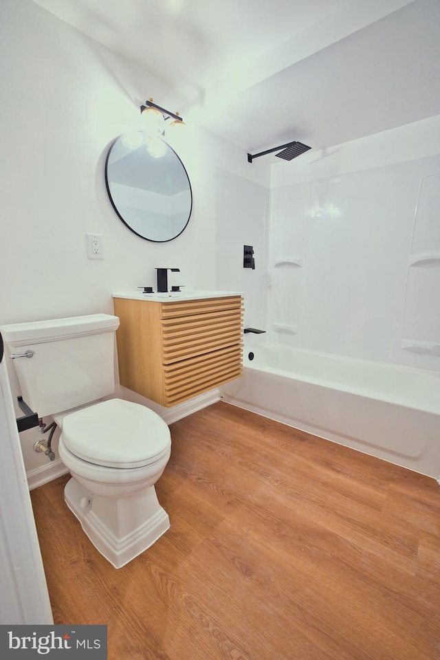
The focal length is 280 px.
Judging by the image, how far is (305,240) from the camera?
8.30 ft

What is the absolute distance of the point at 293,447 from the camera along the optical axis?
168 cm

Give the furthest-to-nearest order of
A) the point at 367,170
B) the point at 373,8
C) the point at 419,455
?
1. the point at 367,170
2. the point at 419,455
3. the point at 373,8

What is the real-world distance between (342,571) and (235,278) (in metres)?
1.98

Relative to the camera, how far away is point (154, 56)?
1.49 metres

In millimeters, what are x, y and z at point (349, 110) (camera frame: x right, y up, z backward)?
(849, 1439, -1816)

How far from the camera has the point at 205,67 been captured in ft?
5.13

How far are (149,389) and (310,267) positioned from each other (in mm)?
1828

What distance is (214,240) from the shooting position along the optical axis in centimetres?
218

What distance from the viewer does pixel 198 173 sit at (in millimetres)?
1988

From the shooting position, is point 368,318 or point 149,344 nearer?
point 149,344

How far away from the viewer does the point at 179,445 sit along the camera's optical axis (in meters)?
1.70

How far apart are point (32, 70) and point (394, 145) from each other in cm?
225

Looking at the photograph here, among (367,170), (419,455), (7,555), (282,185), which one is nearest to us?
(7,555)

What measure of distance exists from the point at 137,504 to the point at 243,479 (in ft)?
1.89

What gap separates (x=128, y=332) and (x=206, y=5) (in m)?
1.54

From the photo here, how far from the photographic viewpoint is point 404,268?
2066mm

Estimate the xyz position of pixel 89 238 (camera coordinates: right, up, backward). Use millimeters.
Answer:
(-689, 479, -1459)

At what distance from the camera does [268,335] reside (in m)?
2.88

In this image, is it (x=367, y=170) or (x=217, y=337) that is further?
(x=367, y=170)

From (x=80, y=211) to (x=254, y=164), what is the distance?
1694mm

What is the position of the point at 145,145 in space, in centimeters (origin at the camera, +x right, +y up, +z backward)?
(-44, 110, -165)

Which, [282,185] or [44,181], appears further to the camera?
[282,185]
